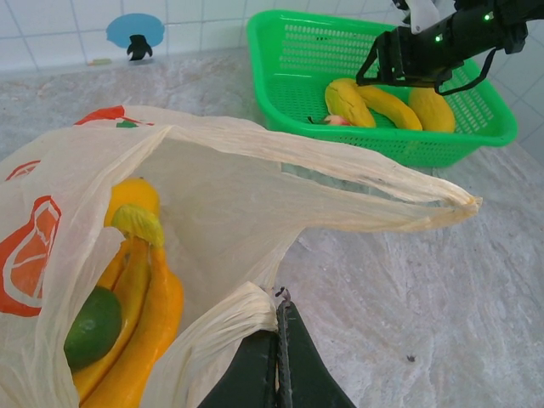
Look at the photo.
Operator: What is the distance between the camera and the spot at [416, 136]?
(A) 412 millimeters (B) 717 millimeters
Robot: A
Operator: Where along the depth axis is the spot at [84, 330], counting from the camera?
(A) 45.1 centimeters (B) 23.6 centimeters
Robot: B
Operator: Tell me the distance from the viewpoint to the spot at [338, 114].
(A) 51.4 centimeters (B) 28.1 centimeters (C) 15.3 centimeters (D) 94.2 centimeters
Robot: A
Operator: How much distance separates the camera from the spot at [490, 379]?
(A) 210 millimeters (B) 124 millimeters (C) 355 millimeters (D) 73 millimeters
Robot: C
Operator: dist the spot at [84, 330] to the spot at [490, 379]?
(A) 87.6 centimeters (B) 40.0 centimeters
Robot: B
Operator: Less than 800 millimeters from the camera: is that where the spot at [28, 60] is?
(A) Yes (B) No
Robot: A
